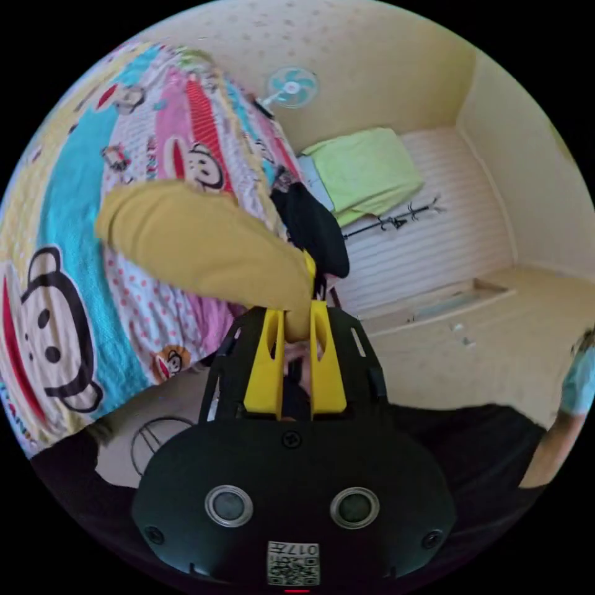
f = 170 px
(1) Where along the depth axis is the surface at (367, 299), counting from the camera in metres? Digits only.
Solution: 2.26
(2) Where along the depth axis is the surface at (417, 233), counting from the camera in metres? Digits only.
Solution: 1.72
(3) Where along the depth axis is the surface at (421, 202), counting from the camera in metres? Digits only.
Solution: 1.55
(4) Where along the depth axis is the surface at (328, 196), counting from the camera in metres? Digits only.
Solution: 1.62
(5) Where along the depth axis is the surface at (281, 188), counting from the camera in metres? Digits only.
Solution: 0.57
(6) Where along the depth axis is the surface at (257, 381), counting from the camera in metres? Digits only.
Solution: 0.07
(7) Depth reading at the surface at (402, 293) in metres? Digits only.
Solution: 2.04
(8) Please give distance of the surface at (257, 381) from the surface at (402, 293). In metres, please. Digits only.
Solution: 2.38
